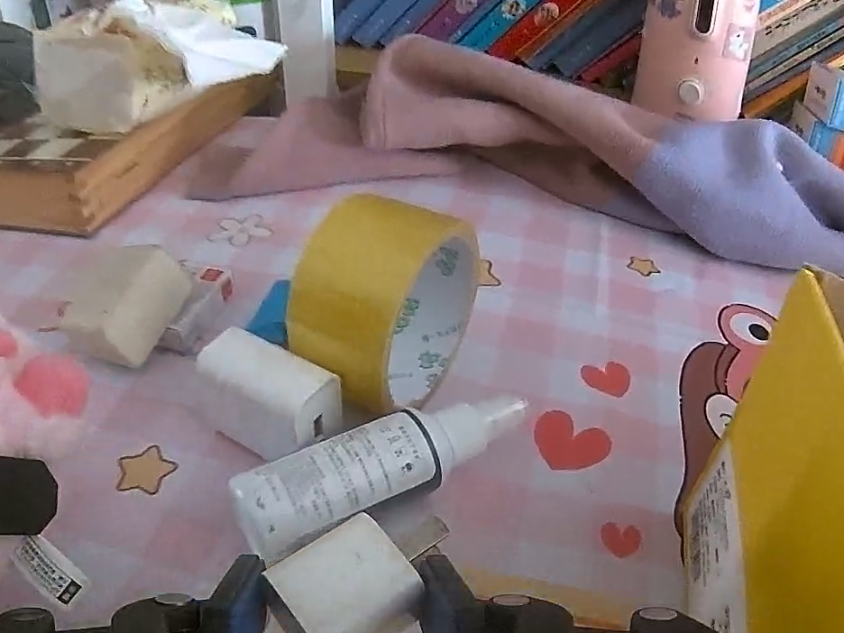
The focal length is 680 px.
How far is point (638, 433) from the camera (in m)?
0.28
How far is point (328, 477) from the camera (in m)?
0.23
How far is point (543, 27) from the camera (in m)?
0.47
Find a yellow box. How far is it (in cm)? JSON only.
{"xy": [839, 479], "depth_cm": 12.4}
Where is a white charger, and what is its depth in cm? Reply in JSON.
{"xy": [348, 596], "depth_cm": 12.4}
